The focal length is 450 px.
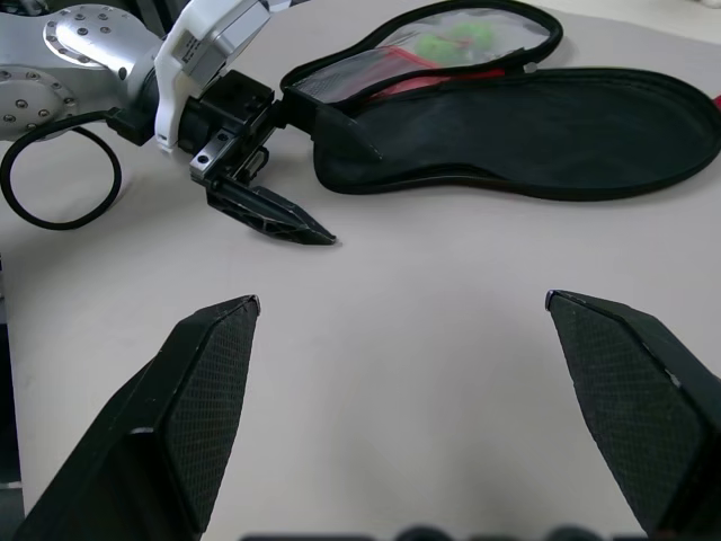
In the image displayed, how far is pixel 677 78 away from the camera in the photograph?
0.35m

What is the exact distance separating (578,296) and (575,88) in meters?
0.31

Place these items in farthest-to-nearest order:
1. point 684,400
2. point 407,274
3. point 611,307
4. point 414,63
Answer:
1. point 414,63
2. point 407,274
3. point 611,307
4. point 684,400

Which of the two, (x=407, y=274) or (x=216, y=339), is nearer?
(x=216, y=339)

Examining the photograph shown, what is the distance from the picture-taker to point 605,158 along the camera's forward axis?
27.5 centimetres

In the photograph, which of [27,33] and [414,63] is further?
[414,63]

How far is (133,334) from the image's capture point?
231mm

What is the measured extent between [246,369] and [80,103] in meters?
0.25

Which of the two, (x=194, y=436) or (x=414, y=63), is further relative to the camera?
(x=414, y=63)

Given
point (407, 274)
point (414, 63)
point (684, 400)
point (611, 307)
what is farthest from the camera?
point (414, 63)

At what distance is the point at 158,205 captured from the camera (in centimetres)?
30.4

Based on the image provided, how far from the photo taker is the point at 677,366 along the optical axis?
0.07 meters

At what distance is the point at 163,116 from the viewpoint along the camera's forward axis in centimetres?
25.2

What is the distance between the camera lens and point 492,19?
46.0cm

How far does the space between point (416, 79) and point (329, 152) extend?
0.414ft

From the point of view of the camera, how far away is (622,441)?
0.07 m

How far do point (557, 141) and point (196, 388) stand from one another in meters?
0.29

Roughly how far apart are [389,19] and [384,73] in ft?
0.53

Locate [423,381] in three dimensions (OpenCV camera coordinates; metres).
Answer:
(0.028, 0.047, 0.187)

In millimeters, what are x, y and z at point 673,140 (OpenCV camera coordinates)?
(203, -84, 279)

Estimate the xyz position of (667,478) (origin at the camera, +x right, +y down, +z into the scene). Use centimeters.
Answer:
(4.6, 3.1, 6.4)

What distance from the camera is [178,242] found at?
0.28 meters

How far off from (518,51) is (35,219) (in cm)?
38.9
